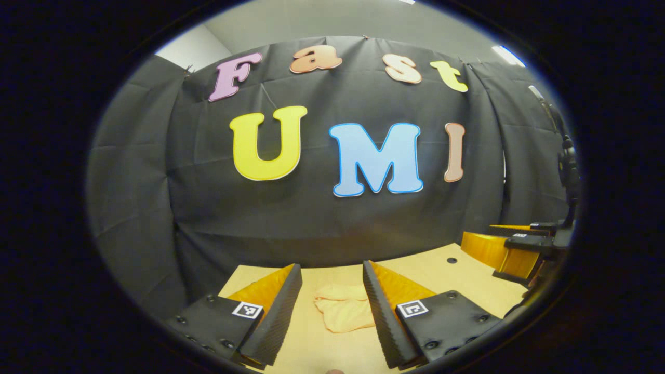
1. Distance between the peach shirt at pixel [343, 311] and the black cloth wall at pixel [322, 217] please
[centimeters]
45.2 cm
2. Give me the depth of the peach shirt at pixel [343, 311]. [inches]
17.3 in
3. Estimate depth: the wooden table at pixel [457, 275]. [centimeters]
46.6 cm
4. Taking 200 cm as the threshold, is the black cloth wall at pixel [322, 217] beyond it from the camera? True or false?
false
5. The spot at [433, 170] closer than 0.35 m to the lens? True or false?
false
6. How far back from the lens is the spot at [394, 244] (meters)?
0.743 m
